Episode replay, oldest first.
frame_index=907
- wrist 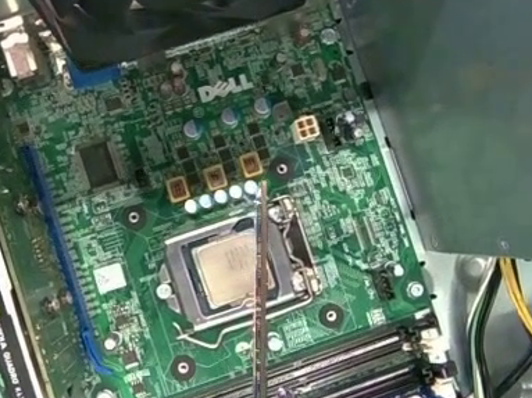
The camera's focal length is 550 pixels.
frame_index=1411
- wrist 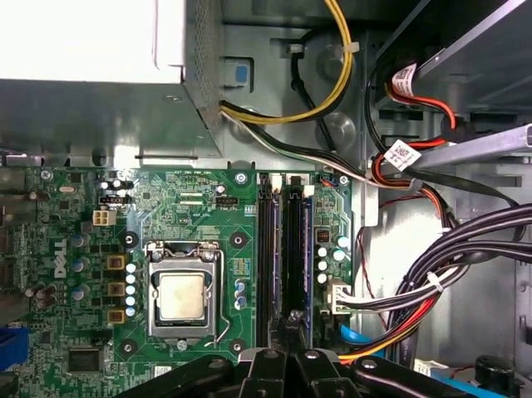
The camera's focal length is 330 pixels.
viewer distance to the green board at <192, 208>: 23.1cm
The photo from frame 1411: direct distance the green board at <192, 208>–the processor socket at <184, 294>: 5.9cm
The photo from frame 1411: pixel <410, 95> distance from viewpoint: 17.8cm
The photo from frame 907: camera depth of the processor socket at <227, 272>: 25.9cm
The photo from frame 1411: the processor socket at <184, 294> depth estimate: 22.4cm
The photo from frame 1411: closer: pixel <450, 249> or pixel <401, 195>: pixel <450, 249>
